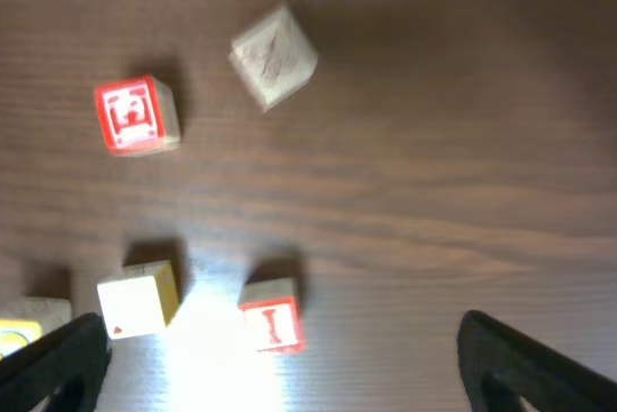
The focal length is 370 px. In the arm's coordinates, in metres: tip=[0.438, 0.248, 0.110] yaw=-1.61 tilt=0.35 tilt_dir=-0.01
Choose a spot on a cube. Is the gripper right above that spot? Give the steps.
Cube: at (270, 308)
Where the gripper would land: (280, 248)
Offset right in the picture: about -0.005 m
Offset up in the picture: about -0.025 m
Picture right, in the arm's axes = (cos(yaw), sin(yaw)) = (cos(-1.61), sin(-1.61)) = (-0.039, -0.999)
Picture up, in the arm's axes = (-sin(yaw), cos(yaw)) = (0.999, -0.039)
Move = offset right * picture right + offset up * picture up = -0.005 * (-0.039, -0.999) + (-0.025) * (0.999, -0.039) = (-0.025, 0.006) m
Target = tip + move = (0.438, 0.248) + (-0.025, 0.006) = (0.413, 0.254) m
Distance to move = sqrt((-0.025)^2 + 0.006^2) = 0.026 m
Lined up (within 0.02 m)? 0.026 >= 0.02, so no
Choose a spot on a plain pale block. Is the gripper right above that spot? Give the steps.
Plain pale block: at (33, 315)
Where the gripper would land: (280, 248)
Offset right in the picture: about -0.133 m
Offset up in the picture: about -0.033 m
Picture right, in the arm's axes = (cos(yaw), sin(yaw)) = (cos(-1.61), sin(-1.61)) = (-0.039, -0.999)
Picture up, in the arm's axes = (-sin(yaw), cos(yaw)) = (0.999, -0.039)
Move = offset right * picture right + offset up * picture up = -0.133 * (-0.039, -0.999) + (-0.033) * (0.999, -0.039) = (-0.028, 0.134) m
Target = tip + move = (0.438, 0.248) + (-0.028, 0.134) = (0.410, 0.382) m
Distance to move = sqrt((-0.028)^2 + 0.134^2) = 0.137 m
Lined up (within 0.02 m)? 0.137 >= 0.02, so no
